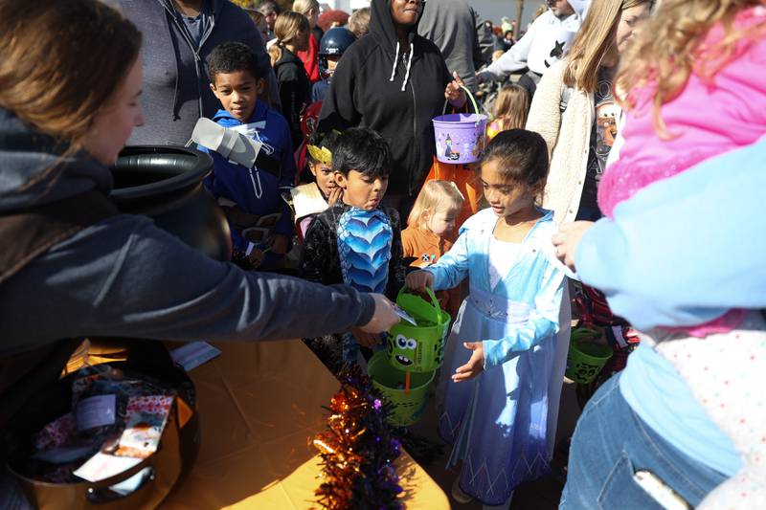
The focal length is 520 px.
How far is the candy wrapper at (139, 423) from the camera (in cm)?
109.4
